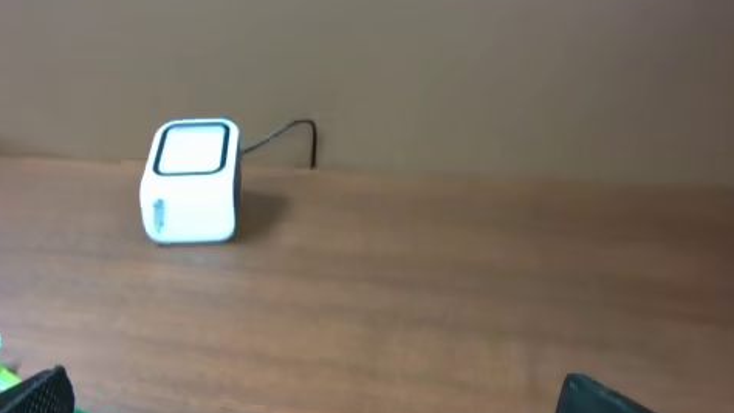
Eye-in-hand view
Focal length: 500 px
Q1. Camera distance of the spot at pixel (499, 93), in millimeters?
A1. approx. 580 millimeters

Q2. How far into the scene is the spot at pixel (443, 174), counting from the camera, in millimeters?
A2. approx. 633 millimeters

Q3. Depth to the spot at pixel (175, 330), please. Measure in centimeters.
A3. approx. 36.8 centimeters

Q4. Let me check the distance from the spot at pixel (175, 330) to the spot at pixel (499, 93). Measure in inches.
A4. approx. 16.6 inches

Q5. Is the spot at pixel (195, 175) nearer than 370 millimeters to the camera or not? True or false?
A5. false

